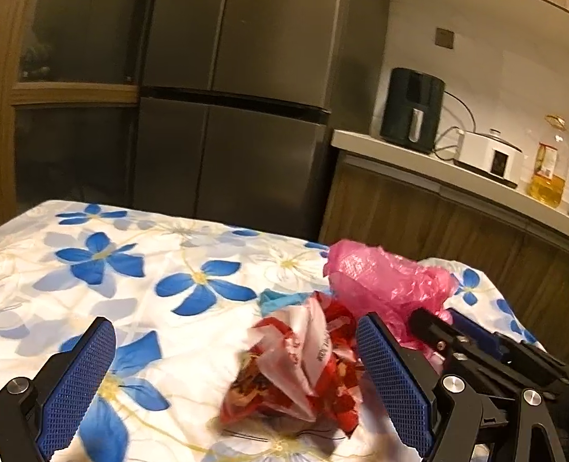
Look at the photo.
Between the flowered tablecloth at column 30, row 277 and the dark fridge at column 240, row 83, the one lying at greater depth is the dark fridge.
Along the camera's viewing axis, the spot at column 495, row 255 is 779 mm out.
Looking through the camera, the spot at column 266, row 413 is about 179 mm away.
